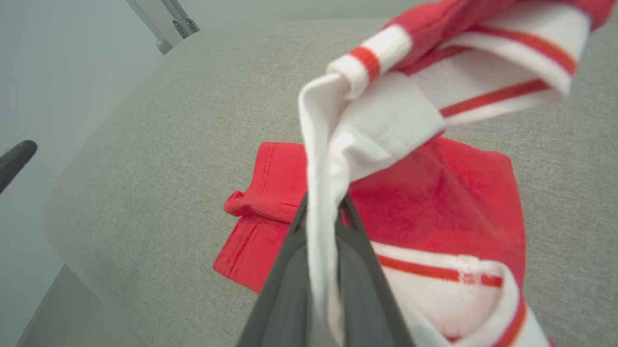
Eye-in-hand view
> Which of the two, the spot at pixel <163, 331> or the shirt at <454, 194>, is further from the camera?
the spot at pixel <163, 331>
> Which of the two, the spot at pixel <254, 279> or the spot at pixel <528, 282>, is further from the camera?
the spot at pixel <254, 279>
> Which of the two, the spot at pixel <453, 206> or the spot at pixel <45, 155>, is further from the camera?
the spot at pixel <45, 155>
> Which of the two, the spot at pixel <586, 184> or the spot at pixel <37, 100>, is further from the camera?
the spot at pixel <37, 100>
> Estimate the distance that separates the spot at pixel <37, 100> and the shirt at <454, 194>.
0.919 m
